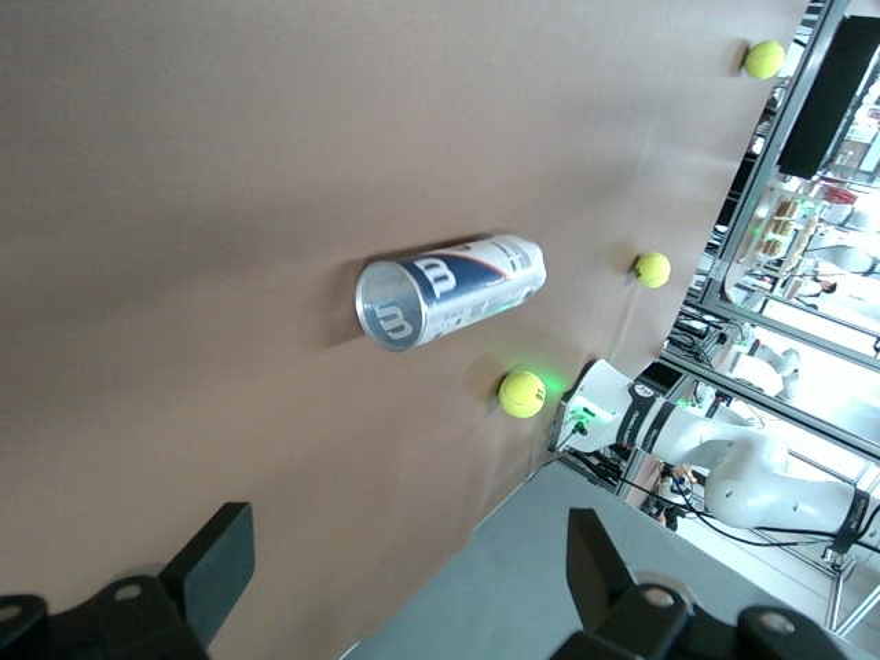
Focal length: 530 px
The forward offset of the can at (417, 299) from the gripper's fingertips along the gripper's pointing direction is twenty-six centimetres.
